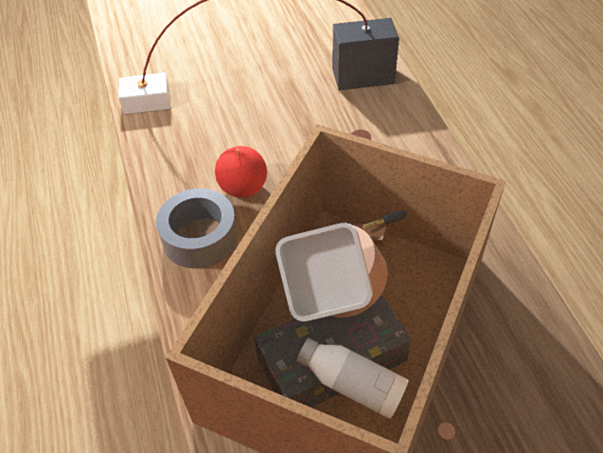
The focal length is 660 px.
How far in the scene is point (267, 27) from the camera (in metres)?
1.32

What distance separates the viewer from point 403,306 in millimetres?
909

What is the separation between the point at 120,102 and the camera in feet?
3.78

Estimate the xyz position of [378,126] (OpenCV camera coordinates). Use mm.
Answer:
(132, -171, 1137)

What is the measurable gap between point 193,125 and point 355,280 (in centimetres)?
50.9

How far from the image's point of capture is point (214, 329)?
760 mm

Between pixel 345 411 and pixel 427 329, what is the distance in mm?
161

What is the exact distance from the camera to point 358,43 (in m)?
1.12

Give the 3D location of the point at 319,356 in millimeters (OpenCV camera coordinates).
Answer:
(21, 148, 753)

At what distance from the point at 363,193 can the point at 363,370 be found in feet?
0.96

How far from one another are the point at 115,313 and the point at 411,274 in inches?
46.32

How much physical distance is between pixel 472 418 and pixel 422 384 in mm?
193

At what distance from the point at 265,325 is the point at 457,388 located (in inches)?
10.41

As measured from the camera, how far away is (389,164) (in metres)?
0.88

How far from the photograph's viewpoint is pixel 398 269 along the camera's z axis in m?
0.95

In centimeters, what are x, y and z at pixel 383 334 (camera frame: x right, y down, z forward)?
(10.2, 13.3, 81.7)

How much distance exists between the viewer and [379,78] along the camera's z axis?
1187 millimetres

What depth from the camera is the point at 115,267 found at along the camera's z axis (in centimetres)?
198.4
